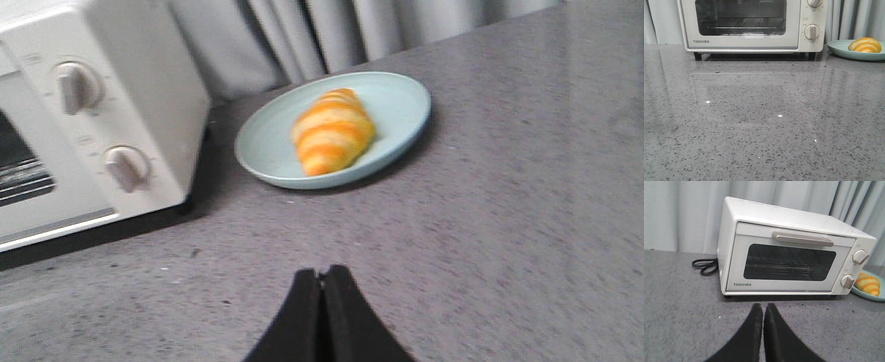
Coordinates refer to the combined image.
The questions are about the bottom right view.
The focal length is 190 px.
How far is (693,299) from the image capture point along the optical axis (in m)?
0.418

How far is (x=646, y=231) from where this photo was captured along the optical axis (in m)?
0.540

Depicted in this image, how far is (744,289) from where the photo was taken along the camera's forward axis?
1.383 ft

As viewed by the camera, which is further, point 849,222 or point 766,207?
point 849,222

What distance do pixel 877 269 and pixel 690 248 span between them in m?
0.803

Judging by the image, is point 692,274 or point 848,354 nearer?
point 848,354

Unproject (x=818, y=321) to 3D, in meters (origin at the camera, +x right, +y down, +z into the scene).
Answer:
(0.129, 0.136, 0.448)

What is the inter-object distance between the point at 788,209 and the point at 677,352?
1.421 feet

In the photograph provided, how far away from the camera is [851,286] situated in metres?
0.489

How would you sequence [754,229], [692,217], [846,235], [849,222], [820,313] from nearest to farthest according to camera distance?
[754,229] < [846,235] < [820,313] < [692,217] < [849,222]

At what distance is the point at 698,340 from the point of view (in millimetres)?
331

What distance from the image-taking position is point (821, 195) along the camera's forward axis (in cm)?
65.4

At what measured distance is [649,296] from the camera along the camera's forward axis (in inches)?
15.70

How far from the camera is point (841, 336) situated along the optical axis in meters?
0.419

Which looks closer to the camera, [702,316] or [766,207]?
[702,316]

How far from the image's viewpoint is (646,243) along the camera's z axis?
554mm

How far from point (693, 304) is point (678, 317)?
44 mm

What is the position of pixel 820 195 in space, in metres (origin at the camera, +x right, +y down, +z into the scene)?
(0.193, -0.240, 0.652)

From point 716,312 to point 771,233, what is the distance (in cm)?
20.4

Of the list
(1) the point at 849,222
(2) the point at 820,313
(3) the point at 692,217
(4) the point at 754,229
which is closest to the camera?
(4) the point at 754,229

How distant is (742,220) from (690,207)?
0.282m

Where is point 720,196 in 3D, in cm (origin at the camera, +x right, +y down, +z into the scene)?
(-12.8, -19.6, 54.0)

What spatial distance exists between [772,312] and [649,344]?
30.3 centimetres
